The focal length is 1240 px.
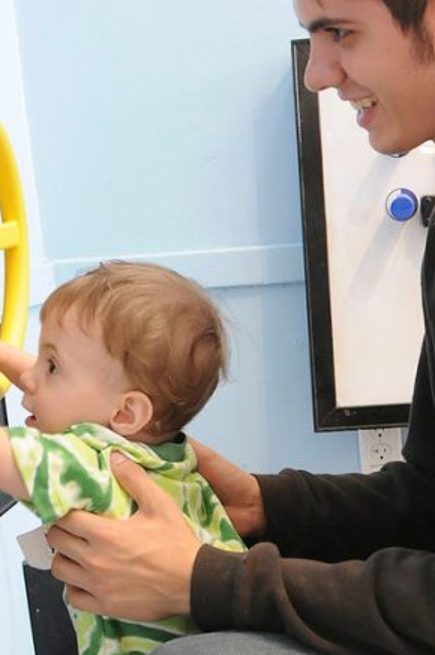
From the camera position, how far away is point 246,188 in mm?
2379

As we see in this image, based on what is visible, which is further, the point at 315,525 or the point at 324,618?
the point at 315,525

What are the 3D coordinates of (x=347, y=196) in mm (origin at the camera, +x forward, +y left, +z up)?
(2222, -229, 230)

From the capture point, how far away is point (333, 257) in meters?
2.23

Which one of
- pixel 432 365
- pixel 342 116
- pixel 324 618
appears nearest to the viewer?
pixel 324 618

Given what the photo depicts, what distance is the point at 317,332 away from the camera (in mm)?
2227

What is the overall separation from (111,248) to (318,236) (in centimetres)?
43

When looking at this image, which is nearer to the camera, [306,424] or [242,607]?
[242,607]

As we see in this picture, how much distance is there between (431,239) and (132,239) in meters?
1.03

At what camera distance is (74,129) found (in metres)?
2.40

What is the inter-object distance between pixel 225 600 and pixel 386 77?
20.6 inches

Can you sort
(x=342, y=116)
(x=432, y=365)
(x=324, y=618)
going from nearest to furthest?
(x=324, y=618) < (x=432, y=365) < (x=342, y=116)

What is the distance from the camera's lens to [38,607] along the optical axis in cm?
196

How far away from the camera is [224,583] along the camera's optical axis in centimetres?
118

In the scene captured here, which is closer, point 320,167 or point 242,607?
point 242,607

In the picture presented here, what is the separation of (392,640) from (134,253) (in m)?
1.42

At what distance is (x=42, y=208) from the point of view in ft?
7.95

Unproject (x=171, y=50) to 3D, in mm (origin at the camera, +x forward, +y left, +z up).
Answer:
(2365, 85, 513)

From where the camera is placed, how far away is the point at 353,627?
113 cm

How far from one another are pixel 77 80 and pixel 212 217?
36cm

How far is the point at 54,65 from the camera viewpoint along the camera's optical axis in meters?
2.38

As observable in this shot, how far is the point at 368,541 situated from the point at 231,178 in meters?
1.04

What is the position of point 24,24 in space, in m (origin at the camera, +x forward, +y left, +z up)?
(2.38, 0.36, 0.56)
